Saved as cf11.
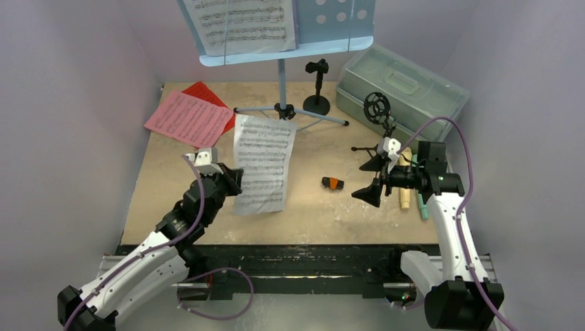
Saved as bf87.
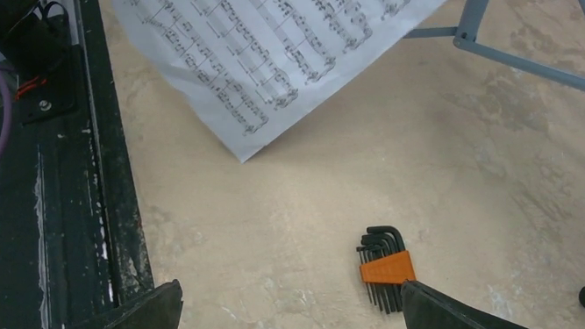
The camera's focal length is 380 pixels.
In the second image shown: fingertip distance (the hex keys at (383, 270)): 0.206 meters
